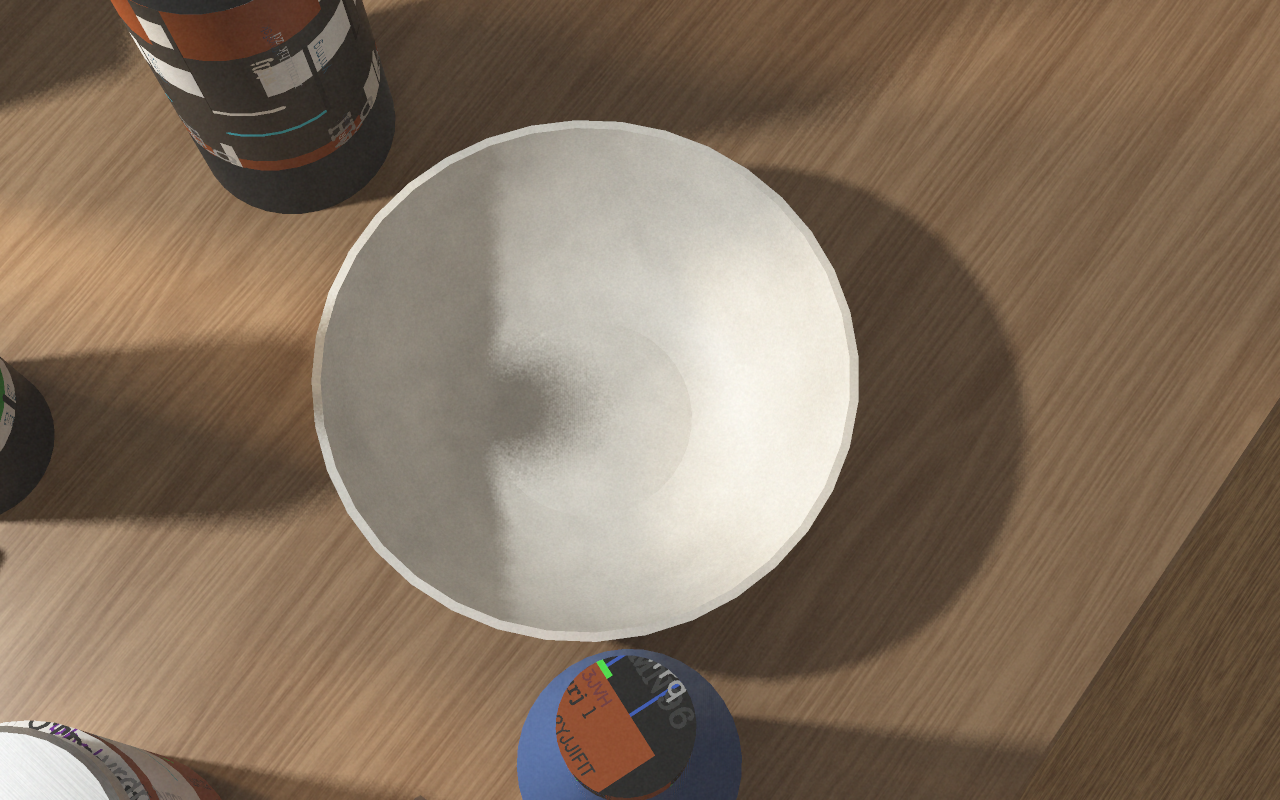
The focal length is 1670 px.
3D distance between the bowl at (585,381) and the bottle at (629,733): 27.3 cm
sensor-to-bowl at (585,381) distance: 61.5 cm
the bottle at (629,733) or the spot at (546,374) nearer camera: the bottle at (629,733)
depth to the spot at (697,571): 57.1 cm
